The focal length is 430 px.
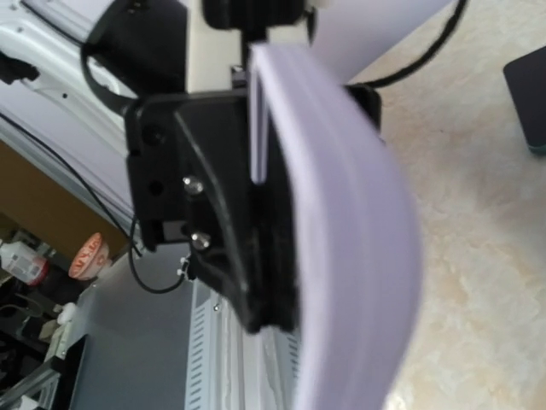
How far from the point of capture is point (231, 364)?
44.6cm

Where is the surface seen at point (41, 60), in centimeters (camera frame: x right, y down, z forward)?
(-18.0, -11.5, 31.2)

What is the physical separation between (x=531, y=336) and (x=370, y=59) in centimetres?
54.8

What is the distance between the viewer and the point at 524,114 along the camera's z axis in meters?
0.36

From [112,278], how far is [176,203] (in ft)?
2.51

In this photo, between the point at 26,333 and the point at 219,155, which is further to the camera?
the point at 26,333

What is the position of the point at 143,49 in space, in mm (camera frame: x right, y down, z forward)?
(-61, -76, 202)

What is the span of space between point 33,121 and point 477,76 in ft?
2.32

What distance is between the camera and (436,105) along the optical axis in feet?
1.58

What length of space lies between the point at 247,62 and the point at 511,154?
0.30 metres

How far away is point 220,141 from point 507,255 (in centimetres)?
27.2

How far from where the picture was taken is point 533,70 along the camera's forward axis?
0.39m

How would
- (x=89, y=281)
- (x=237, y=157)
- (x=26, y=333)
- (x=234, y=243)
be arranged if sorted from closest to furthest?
(x=234, y=243), (x=237, y=157), (x=89, y=281), (x=26, y=333)

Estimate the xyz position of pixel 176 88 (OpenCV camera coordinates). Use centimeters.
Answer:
(-4.6, -5.9, 21.2)

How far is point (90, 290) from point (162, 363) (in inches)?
17.98

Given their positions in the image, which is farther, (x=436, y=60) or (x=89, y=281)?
(x=89, y=281)

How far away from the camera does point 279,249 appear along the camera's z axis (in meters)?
0.10

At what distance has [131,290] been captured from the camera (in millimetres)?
747

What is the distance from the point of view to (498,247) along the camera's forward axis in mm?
316

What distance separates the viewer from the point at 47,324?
3017mm

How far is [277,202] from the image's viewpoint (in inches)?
4.31

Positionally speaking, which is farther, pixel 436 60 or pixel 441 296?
pixel 436 60

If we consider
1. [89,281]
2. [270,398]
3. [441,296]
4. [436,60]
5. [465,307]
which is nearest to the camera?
[465,307]
